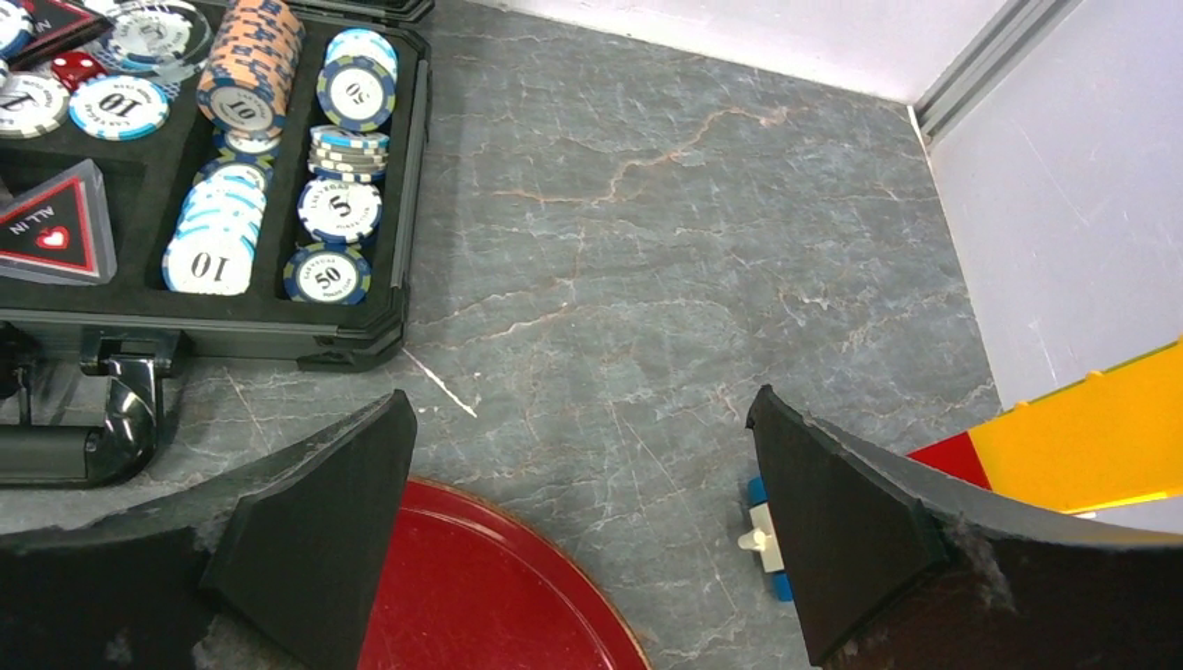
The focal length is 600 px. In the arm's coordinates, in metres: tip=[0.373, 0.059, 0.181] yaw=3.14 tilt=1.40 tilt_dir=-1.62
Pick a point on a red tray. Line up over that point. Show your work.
Red tray: pixel (490, 603)
Going straight down, the gripper lands at: (512, 527)
Offset right in the picture ~ -0.007 m
Offset up in the picture ~ -0.032 m
Picture right, in the arm's axes = (cos(yaw), sin(yaw)) = (cos(3.14), sin(3.14)) = (-1.000, 0.002)
Picture up, in the arm's axes = (-sin(yaw), cos(yaw)) = (-0.002, -1.000)
Move = offset right * picture right + offset up * picture up = -0.007 * (-1.000, 0.002) + (-0.032) * (-0.002, -1.000) = (0.007, 0.032) m
New position = tip + move = (0.373, 0.059) + (0.007, 0.032) = (0.380, 0.091) m
Distance to move = sqrt(0.007**2 + 0.032**2) = 0.033 m
Lined up to begin with (within 0.02 m)? 0.033 >= 0.02, so no
